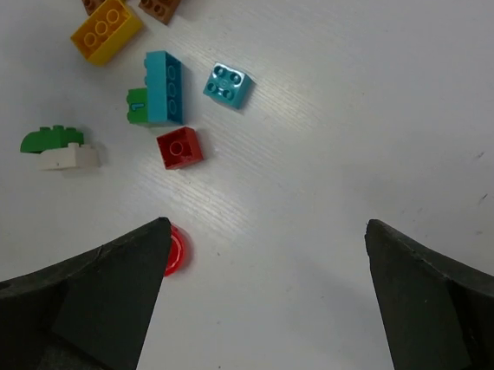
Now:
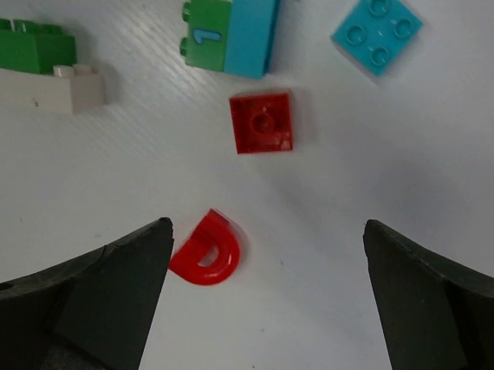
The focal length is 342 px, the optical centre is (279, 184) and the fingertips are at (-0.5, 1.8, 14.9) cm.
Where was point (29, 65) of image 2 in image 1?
[55, 145]
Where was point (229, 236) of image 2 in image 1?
[177, 239]
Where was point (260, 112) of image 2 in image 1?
[174, 141]
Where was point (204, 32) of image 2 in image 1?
[136, 104]
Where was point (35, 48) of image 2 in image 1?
[59, 136]
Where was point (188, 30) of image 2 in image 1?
[129, 107]
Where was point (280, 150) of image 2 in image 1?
[190, 163]
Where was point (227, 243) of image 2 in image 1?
[176, 244]
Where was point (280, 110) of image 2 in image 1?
[185, 137]
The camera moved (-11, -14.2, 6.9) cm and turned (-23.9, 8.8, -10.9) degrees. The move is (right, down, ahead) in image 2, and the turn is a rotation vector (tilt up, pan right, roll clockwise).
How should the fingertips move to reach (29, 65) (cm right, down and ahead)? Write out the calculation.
Same point in image 1: (55, 145)
Lens distortion: small
Corrected for the turn = (55, 145) rotated by (23.9, -8.8, 10.9) degrees = (-55, -102)
Disparity in y = -102 - 65 = -167 px
Pixels from centre = -102 - 184 = -286 px
Depth = (focal length · move down - pixels from centre · move ahead) / disparity = (342 · (-14.2) - (-286) · 6.9) / (-167) = (-4856.4 - (-1973.4)) / (-167) = -2883 / (-167) = 17.3 cm
Right of the camera ≈ -12.9 cm
Down from the camera ≈ -6.1 cm
From the fingertips = (right, down, depth) - fingertips = (-12.9, -6.1, 17.3) - (-0.5, 1.8, 14.9) = (-12.4, -7.9, 2.4) cm
If I closed now, would that point be between the fingertips? no
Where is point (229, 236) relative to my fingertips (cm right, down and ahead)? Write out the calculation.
Same point in image 1: (177, 239)
Lens distortion: small
Corrected for the turn = (177, 239) rotated by (23.9, -8.8, 10.9) degrees = (116, 65)
Disparity in y = 65 - 236 = -171 px
Pixels from centre = 65 - 184 = -119 px
Depth = (focal length · move down - pixels from centre · move ahead) / disparity = (342 · (-14.2) - (-119) · 6.9) / (-171) = (-4856.4 - (-821.1)) / (-171) = -4035.3 / (-171) = 23.6 cm
Right of the camera = (x - centre x) · depth / focal length = (229 - 279) · 23.6 / 342 = -3.5 cm
Down from the camera = (y - centre y) · depth / focal length = (236 - 184) · 23.6 / 342 = 3.6 cm
From the fingertips = (right, down, depth) - fingertips = (-3.5, 3.6, 23.6) - (-0.5, 1.8, 14.9) = (-3.0, 1.8, 8.7) cm
If I closed now, would that point be between the fingertips? no
